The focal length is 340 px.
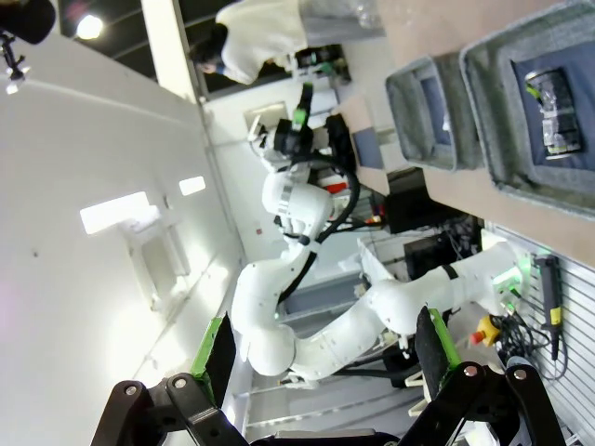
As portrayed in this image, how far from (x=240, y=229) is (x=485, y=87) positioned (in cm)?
592.1

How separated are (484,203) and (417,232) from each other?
2.444 m

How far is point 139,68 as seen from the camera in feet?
17.107

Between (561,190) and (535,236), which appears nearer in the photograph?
(561,190)

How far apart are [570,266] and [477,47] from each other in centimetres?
48.6

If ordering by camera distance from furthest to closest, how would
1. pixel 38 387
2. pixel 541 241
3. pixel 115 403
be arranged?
pixel 38 387 → pixel 541 241 → pixel 115 403

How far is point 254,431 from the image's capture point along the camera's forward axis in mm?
3438

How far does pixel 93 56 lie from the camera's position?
241.2cm

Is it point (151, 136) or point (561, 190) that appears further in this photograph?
point (151, 136)

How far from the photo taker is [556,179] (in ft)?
1.245

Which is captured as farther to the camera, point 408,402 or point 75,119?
point 408,402

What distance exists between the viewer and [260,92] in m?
5.700

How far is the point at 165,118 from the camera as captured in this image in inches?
157.63

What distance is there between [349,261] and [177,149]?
9.024 ft

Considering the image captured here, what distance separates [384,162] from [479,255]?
1.140 meters

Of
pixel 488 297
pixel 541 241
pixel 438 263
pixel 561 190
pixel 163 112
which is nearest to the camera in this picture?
pixel 561 190

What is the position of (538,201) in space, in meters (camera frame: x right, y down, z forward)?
(0.309, -0.038, 0.356)

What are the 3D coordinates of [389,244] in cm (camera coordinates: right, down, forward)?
(84.8, 12.5, 303.0)

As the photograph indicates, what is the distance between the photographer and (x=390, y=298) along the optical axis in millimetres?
753

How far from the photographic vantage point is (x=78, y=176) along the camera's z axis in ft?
6.595

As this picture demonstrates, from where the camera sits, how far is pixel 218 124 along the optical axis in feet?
19.226

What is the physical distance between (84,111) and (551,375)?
307.4cm

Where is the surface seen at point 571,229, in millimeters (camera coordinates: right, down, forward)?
(396, -2, 376)
